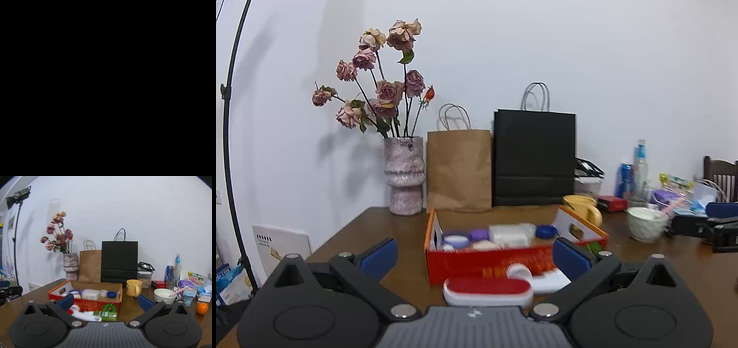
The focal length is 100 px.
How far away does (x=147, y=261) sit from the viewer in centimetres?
72.6

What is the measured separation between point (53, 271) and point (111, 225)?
766 millimetres

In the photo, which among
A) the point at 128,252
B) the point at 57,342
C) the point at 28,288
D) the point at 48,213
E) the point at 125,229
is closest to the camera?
the point at 57,342

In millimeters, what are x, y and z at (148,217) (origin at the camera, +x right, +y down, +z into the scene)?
(331, -433, 651)

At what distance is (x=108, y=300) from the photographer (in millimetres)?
507

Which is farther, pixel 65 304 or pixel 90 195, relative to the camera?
pixel 90 195

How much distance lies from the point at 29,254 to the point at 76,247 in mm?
818

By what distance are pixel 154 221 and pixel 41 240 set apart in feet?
3.200

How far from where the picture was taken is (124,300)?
1.671 feet

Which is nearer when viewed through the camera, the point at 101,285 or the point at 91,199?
the point at 101,285

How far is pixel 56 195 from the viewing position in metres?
0.796

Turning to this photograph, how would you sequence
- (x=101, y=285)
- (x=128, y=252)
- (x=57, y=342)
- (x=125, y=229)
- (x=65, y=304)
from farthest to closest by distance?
(x=125, y=229) → (x=128, y=252) → (x=101, y=285) → (x=65, y=304) → (x=57, y=342)

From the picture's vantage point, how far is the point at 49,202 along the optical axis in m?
0.834

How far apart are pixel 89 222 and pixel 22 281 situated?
1466 mm

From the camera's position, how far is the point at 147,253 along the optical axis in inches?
28.05

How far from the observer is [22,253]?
43.00 inches

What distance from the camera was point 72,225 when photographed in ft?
2.689

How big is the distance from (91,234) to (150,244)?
0.494 m

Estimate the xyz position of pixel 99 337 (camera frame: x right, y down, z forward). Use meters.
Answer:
(-0.004, 0.035, 0.044)

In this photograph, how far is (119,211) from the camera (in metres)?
0.697

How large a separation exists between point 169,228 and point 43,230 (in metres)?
1.283

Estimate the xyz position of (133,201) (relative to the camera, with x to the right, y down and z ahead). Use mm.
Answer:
(221, -584, 650)

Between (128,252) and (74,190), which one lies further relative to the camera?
(74,190)
